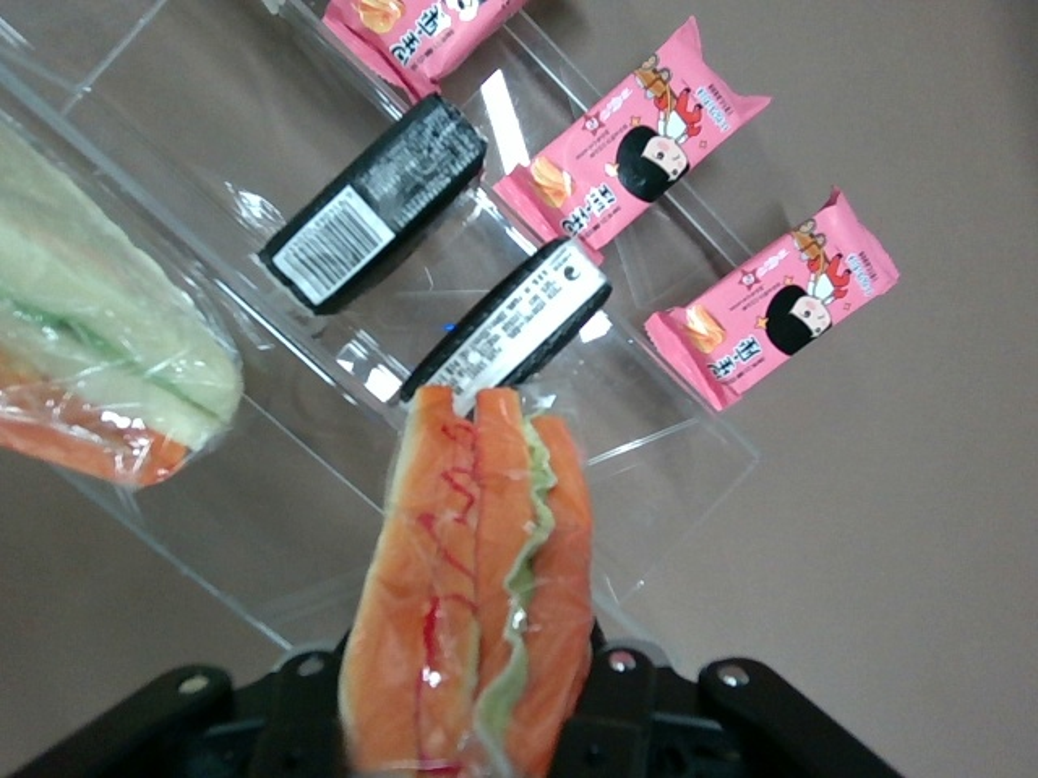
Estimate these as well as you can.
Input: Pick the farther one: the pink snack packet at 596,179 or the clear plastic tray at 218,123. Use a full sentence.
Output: Measured from the camera, the farther of the pink snack packet at 596,179 and the clear plastic tray at 218,123 is the clear plastic tray.
